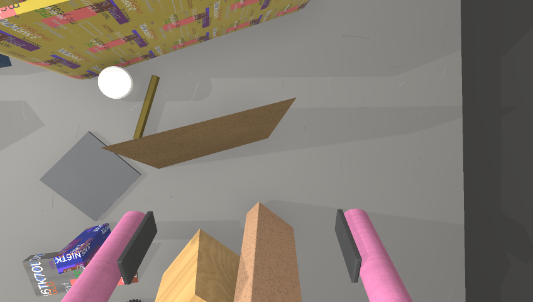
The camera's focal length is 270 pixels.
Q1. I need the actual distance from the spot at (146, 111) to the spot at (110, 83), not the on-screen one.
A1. 4.6cm

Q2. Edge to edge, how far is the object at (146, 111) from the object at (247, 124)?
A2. 0.6cm

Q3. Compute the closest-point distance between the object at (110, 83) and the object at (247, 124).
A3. 4.3cm

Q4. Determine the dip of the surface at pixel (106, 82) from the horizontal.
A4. 0°

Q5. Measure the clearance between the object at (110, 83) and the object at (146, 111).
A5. 0.6cm

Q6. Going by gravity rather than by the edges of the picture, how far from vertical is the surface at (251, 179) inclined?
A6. 90°

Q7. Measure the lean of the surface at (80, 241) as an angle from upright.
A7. 0°

